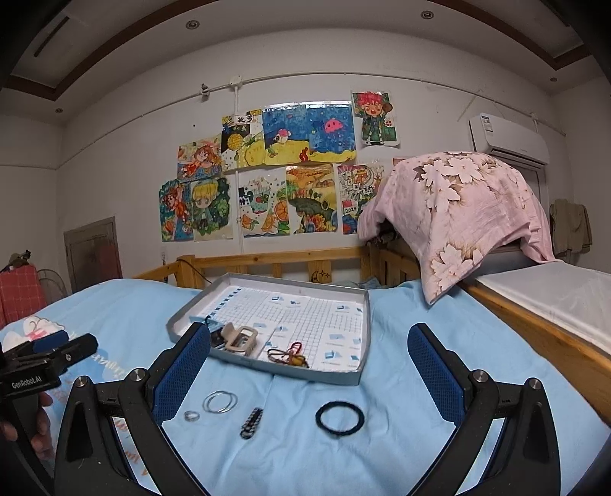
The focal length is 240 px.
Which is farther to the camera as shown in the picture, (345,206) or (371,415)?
(345,206)

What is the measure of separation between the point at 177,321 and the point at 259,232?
35.14 inches

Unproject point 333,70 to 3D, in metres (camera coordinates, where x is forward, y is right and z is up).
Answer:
(1.076, 0.159, 1.121)

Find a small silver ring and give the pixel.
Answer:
(190,414)

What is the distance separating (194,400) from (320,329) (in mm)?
251

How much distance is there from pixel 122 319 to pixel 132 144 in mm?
1498

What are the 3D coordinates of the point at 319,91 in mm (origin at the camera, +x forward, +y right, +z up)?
(1107, 67, 953)

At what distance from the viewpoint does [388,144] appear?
114.7 cm

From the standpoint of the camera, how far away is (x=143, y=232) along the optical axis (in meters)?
1.273

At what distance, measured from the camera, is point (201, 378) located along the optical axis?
0.303 metres

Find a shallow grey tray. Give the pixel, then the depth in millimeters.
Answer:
[267,367], 312 millimeters

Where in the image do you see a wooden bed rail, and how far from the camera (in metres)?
(275, 260), 1.222 metres

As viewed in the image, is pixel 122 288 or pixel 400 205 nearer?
pixel 122 288

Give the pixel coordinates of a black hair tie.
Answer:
(339, 417)

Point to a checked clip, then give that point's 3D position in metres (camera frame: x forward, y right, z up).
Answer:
(251, 423), at (0.222, -0.066, -0.197)

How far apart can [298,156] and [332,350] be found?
1070mm

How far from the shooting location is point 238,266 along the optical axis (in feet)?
4.056

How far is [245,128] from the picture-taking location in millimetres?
1154

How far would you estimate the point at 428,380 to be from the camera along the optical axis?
78 millimetres

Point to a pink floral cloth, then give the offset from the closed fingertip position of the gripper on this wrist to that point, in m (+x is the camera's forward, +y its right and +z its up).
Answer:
(458, 213), offset (0.297, 0.325, 0.132)

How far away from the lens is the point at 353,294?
0.511 m

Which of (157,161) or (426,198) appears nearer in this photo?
(426,198)

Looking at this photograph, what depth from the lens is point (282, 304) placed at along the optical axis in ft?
1.643
